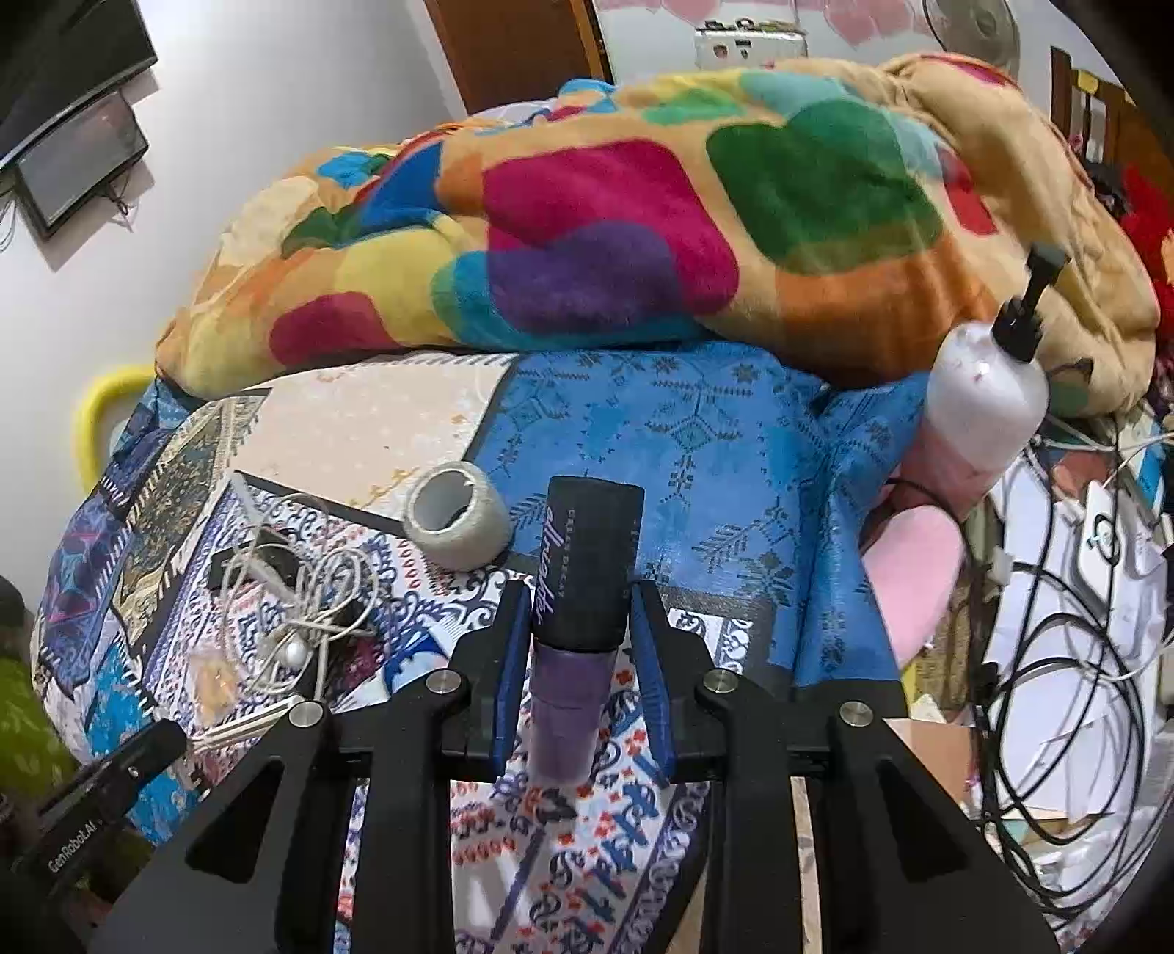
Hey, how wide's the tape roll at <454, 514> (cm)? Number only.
3

